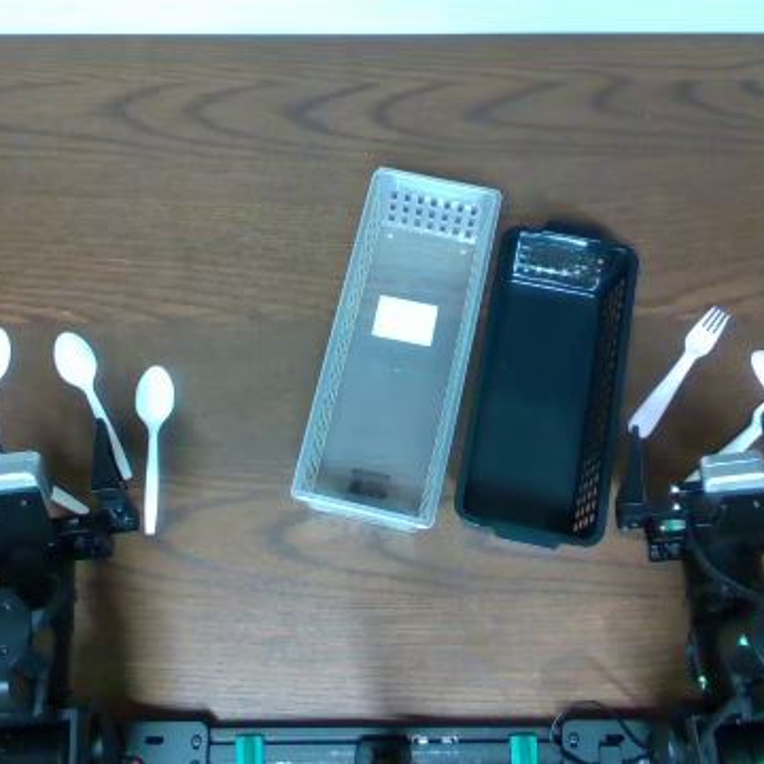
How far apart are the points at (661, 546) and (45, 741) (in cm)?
45.2
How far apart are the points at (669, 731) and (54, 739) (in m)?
0.435
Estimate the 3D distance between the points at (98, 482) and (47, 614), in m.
0.098
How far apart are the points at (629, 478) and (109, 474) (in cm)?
38.7
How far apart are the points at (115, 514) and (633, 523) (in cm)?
38.8
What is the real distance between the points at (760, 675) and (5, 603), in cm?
47.1
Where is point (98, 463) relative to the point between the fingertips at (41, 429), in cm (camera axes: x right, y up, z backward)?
5.4, -2.3, 4.0
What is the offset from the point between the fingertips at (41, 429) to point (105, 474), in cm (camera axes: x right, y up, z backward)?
6.1, -3.0, 4.9
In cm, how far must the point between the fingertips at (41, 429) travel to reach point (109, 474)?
8.6
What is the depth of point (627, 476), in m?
0.731
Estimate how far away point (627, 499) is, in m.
0.716
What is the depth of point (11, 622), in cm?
59.0
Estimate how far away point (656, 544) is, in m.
0.709
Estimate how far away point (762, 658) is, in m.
0.587
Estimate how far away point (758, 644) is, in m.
0.590
